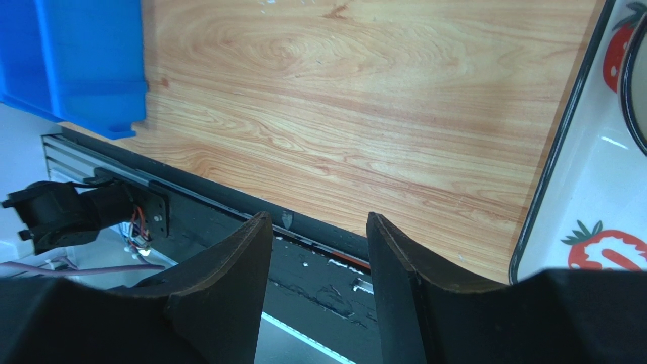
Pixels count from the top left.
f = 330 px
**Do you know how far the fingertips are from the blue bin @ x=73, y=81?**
37.9 centimeters

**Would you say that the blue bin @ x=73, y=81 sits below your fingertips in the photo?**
no

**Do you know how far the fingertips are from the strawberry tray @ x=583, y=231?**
20.3 centimeters

